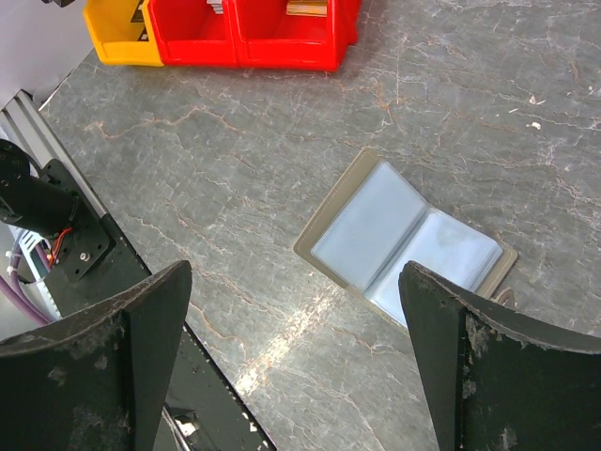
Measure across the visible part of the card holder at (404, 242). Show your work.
Actual size ≈ 9.6 cm
Edge pixels: (370, 301), (436, 207)
Apparent size = √((436 − 370)² + (301 − 207)²) = 115 px
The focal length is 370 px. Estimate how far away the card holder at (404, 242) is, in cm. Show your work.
Depth = focal length × actual size ÷ apparent size = 370 × 9.6 ÷ 115 = 30.9 cm
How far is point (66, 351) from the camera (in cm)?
7.0
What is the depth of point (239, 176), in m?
0.405
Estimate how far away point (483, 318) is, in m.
0.087
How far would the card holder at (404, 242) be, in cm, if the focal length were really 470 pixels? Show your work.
Depth = focal length × actual size ÷ apparent size = 470 × 9.6 ÷ 115 = 39.2 cm
